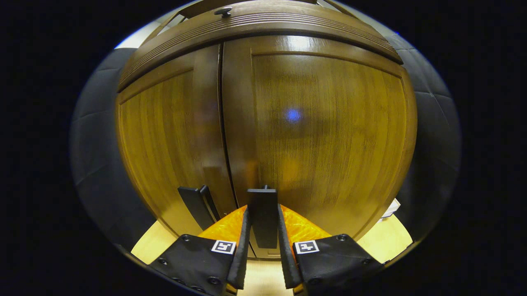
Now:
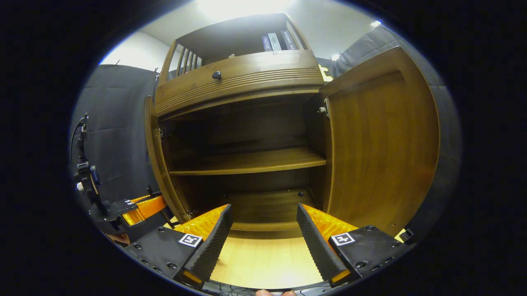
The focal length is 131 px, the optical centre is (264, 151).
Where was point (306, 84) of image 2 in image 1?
moved
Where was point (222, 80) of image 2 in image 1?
moved
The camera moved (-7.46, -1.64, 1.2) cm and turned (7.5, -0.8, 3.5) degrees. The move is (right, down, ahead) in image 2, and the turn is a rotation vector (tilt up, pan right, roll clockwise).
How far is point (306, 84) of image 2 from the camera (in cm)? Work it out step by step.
In image 1: it moved, so can't triangulate
Estimated depth ~ 14.5 cm
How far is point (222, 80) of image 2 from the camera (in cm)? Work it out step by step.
In image 1: it moved, so can't triangulate
Estimated depth ~ 15.3 cm
